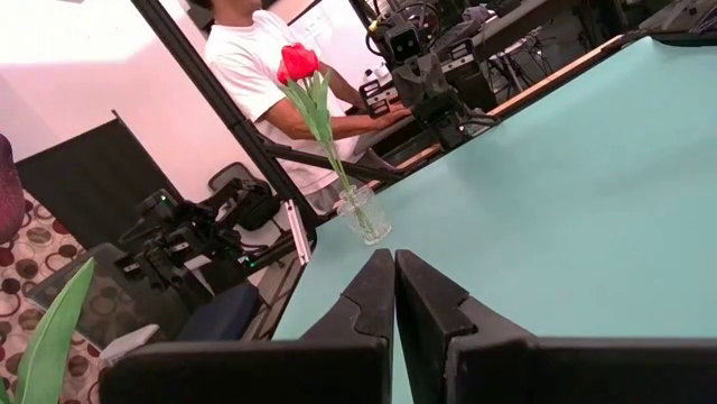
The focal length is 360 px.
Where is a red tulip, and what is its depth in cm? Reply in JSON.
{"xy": [299, 63], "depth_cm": 57.7}
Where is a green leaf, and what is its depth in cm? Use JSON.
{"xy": [43, 364], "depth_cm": 15.2}
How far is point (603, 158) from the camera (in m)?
0.425
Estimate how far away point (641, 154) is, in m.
0.392
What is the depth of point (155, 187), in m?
2.461
